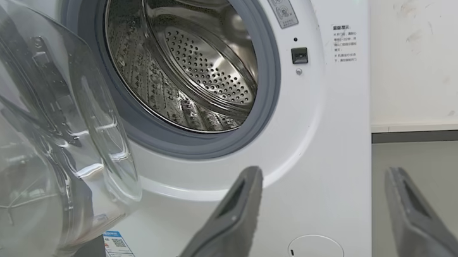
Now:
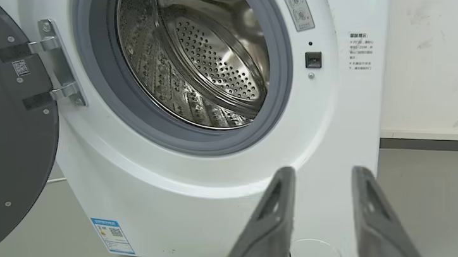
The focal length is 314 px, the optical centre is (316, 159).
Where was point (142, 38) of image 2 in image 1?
[133, 49]
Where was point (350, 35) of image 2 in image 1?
[333, 28]
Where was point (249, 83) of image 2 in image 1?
[242, 87]
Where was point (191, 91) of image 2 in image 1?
[184, 99]
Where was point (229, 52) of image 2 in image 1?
[220, 57]
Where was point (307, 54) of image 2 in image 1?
[293, 50]
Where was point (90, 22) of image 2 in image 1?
[80, 35]
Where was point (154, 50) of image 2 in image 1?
[145, 60]
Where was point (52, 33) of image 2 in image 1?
[43, 48]
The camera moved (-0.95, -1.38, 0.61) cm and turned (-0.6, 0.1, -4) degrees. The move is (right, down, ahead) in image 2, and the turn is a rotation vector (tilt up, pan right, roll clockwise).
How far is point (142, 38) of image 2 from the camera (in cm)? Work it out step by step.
In image 1: (133, 49)
Lens distortion: small
Corrected for the turn = (133, 49) rotated by (0.6, -0.1, 4) degrees = (140, 33)
Shift in y = 33 − 38 = -5 px, too small to triangulate
Depth by eye ≈ 75.4 cm
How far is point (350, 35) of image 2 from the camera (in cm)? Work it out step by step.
In image 1: (333, 28)
Lens distortion: small
Corrected for the turn = (333, 28) rotated by (0.6, -0.1, 4) degrees = (342, 26)
Shift in y = 26 − 35 = -9 px, too small to triangulate
Depth by eye ≈ 39.3 cm
